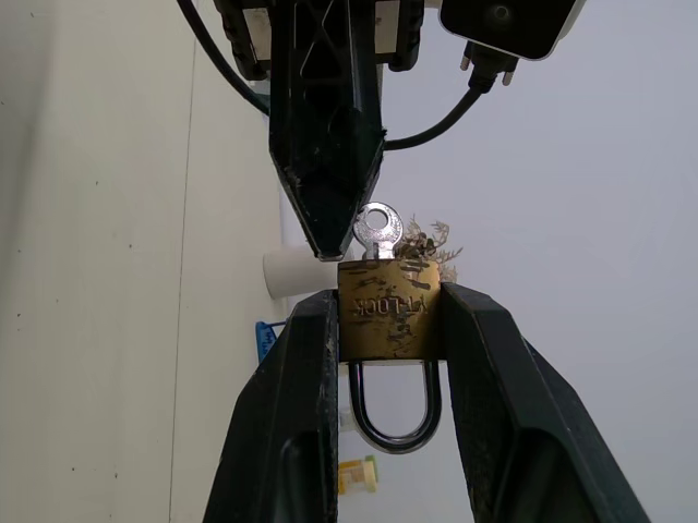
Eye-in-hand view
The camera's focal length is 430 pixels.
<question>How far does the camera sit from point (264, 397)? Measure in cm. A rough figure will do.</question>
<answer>about 7 cm</answer>
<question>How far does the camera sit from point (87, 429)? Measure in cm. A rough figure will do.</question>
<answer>about 21 cm</answer>
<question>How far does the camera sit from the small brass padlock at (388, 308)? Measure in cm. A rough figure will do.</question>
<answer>about 10 cm</answer>
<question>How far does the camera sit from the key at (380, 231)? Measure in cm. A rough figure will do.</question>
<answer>about 10 cm</answer>
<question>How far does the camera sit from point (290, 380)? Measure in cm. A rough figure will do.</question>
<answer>about 7 cm</answer>
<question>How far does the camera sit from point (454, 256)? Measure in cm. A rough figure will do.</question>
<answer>about 68 cm</answer>
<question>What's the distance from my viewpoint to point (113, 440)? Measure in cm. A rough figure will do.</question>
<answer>about 23 cm</answer>
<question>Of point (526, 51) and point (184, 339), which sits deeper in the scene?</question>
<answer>point (184, 339)</answer>
